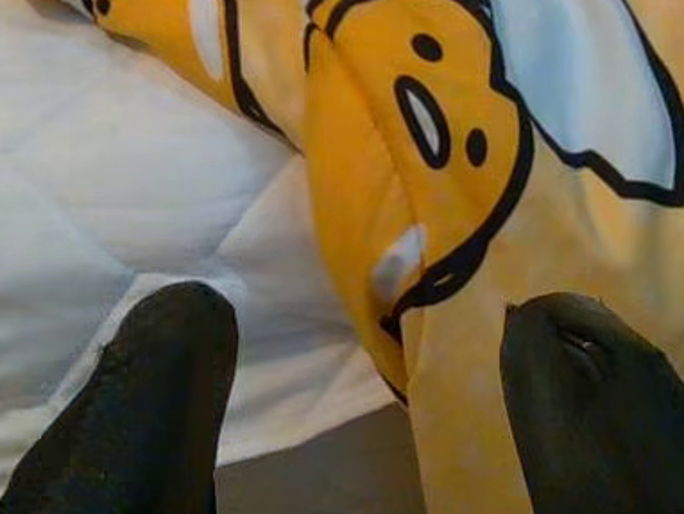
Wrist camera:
Query: What's the front-to-back distance from the spot at column 432, row 330 to the spot at column 25, row 414, relative to the camera? In inches, please. Answer in a sentence.
Result: Behind the spot at column 432, row 330, at a greater camera distance, sits the spot at column 25, row 414, by 3.2 inches.
Query: Find the depth of the spot at column 224, row 355. In inches, please. Answer in a sentence.
Result: From the lens, the spot at column 224, row 355 is about 3.9 inches away.
Query: Hey, which is nearer the camera, the spot at column 543, row 94 or the spot at column 607, row 328? Answer in a sentence.
Result: Of the spot at column 543, row 94 and the spot at column 607, row 328, the lower depth value goes to the spot at column 607, row 328.
Query: Is the spot at column 437, row 339 less than 5 inches out from the lens? Return a boolean.
Result: false
Query: Range to the spot at column 636, row 366? In inches, please. Answer in a sentence.
Result: The distance between the lens and the spot at column 636, row 366 is 3.1 inches.
